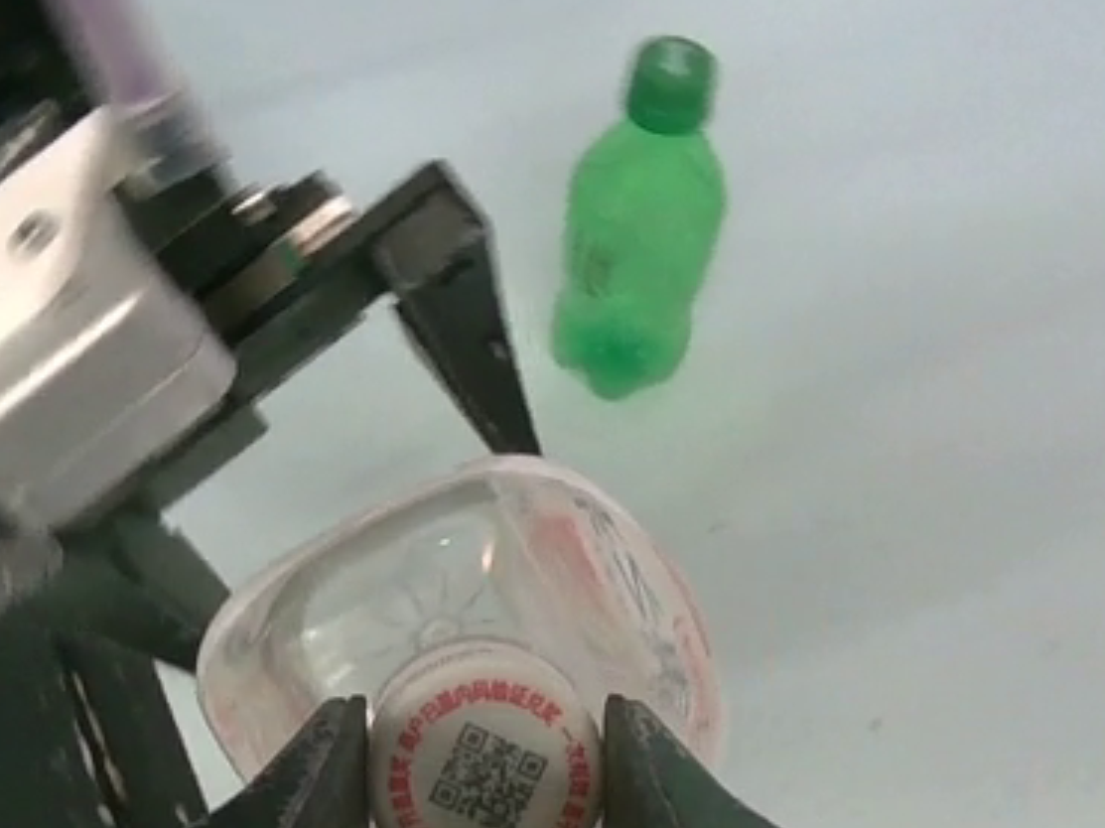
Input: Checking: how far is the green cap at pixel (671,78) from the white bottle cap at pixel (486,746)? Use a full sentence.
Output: Between the green cap at pixel (671,78) and the white bottle cap at pixel (486,746), the distance is 32.3 cm.
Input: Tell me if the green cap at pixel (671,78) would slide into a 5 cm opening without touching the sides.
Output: yes
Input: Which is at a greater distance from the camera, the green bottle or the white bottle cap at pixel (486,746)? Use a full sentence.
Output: Comparing how far the green bottle and the white bottle cap at pixel (486,746) are from the camera, the farther is the green bottle.
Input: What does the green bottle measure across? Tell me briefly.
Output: The green bottle is approximately 5.8 cm in width.
